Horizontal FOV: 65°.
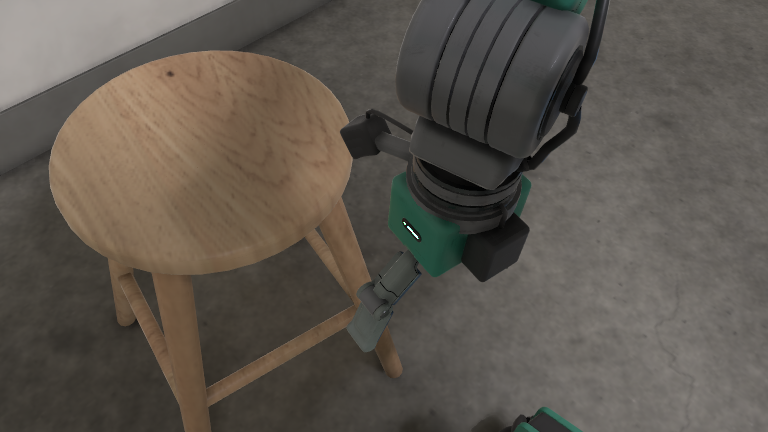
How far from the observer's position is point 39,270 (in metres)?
1.009

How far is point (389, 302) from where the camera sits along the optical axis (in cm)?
39.8

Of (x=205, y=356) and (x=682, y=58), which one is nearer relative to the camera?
(x=205, y=356)

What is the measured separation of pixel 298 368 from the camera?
92.3cm

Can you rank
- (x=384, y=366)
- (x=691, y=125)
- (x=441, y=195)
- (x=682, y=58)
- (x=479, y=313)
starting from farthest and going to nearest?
(x=682, y=58), (x=691, y=125), (x=479, y=313), (x=384, y=366), (x=441, y=195)

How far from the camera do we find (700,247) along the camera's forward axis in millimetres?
1107

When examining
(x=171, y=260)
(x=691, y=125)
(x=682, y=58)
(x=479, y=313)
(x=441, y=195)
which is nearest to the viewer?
(x=441, y=195)

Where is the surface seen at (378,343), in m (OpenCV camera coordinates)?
(-0.008, 0.178, 0.837)

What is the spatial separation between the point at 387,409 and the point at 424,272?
252 mm

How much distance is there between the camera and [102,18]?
1115 mm

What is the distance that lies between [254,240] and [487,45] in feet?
1.038

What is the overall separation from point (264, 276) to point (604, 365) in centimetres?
57.4

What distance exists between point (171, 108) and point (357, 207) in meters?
0.542

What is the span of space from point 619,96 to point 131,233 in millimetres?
1171

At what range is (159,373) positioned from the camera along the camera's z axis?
0.908m

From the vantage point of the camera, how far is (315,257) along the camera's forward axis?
3.452 feet

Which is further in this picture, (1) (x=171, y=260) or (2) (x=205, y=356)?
(2) (x=205, y=356)

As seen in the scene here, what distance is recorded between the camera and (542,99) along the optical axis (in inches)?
10.17

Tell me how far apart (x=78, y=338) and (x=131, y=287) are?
0.209 meters

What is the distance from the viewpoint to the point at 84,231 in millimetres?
519

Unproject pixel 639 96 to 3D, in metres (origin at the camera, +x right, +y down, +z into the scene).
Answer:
(0.583, -0.273, 1.369)

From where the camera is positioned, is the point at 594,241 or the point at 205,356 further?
the point at 594,241

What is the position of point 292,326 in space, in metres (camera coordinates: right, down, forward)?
(-0.147, 0.178, 0.967)
